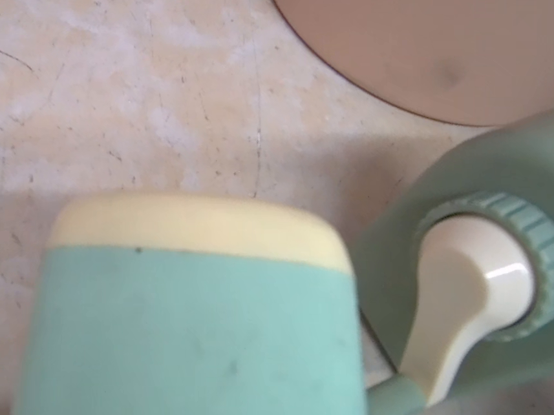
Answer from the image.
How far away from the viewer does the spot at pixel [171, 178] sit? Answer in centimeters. 17.3
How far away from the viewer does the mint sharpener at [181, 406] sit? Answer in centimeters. 6.0
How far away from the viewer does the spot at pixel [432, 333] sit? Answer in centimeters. 12.5
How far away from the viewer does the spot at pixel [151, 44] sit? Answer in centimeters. 20.6
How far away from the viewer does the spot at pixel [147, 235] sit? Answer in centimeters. 7.0
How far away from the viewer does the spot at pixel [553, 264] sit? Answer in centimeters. 10.8
